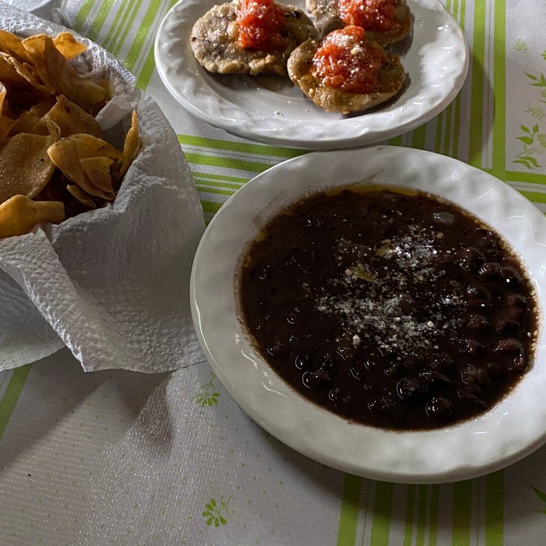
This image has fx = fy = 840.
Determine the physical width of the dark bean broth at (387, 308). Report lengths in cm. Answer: 15.6
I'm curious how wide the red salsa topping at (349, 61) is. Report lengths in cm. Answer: 4.2
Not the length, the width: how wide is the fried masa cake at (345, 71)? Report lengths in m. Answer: 0.073
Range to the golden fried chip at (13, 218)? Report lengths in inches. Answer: 16.1
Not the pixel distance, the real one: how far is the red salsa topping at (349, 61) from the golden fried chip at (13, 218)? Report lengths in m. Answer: 0.244
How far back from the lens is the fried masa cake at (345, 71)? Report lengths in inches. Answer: 20.6
